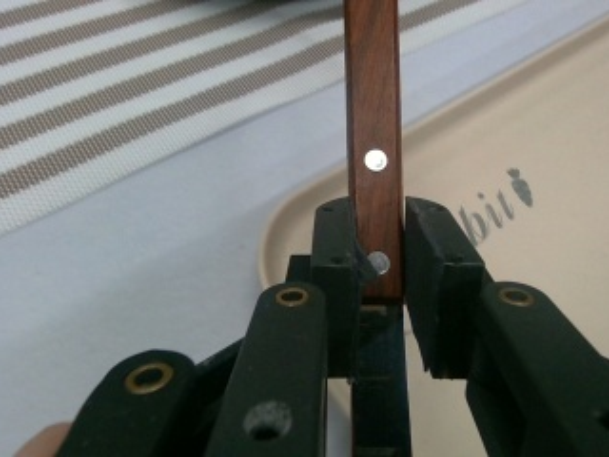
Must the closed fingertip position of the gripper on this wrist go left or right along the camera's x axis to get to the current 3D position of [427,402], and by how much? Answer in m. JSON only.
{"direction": "right", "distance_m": 0.025}

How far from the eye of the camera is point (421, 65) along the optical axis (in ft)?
0.709

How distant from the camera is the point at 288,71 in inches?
8.14

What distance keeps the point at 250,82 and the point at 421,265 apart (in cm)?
14.8

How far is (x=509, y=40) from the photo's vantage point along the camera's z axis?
0.231m

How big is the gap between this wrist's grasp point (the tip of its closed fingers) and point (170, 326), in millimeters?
84

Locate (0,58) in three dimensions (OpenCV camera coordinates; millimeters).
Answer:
(-137, -78, 198)

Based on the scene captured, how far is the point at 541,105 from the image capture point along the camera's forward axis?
0.205 m

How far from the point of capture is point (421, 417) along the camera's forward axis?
5.54 inches

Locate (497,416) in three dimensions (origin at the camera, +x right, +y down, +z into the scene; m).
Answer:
(0.033, 0.032, 0.067)

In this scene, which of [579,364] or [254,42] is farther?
[254,42]

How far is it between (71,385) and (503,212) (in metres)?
0.178

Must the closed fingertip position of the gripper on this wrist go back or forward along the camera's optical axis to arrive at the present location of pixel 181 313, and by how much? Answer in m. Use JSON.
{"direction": "forward", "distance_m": 0.043}

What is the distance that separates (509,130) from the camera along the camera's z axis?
0.644 ft

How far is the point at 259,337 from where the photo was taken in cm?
6.5

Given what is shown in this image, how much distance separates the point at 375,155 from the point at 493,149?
4.53 inches

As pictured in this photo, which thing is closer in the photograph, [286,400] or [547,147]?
[286,400]

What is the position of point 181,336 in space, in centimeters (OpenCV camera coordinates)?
(-4.3, 3.8, 15.0)

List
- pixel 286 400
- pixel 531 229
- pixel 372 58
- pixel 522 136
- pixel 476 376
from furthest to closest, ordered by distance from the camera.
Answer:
pixel 522 136 > pixel 531 229 > pixel 372 58 > pixel 476 376 > pixel 286 400

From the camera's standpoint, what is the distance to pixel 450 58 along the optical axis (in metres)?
0.221

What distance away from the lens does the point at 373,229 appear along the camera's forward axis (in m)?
0.102

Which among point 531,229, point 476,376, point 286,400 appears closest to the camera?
point 286,400

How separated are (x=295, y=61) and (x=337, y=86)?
0.026 metres

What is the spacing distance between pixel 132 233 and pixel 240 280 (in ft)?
0.152

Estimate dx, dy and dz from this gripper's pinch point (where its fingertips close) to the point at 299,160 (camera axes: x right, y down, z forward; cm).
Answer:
(-2.1, -3.2, 7.4)

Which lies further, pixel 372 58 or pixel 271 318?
pixel 372 58

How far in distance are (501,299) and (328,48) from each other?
7.14 inches
